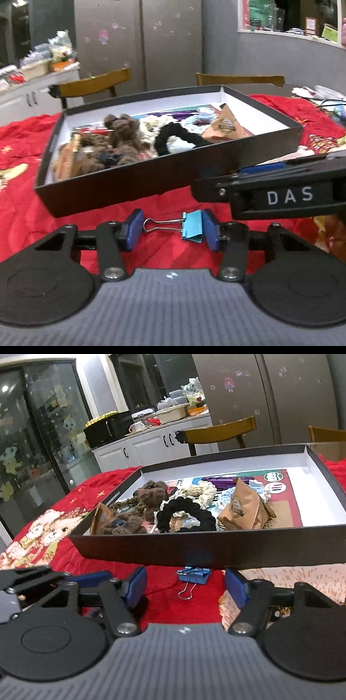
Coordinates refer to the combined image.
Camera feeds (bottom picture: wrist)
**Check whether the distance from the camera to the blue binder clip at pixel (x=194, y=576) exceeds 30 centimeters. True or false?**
false

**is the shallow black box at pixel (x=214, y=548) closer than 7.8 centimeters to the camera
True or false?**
false

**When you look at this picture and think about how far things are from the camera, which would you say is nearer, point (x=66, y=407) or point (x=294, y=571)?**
point (x=294, y=571)

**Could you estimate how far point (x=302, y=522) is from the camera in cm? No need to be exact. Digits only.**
17

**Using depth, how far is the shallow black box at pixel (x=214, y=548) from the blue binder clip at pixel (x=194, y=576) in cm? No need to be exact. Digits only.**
3

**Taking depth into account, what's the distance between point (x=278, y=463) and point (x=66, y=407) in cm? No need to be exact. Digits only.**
242

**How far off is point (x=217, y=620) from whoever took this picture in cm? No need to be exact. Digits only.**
14

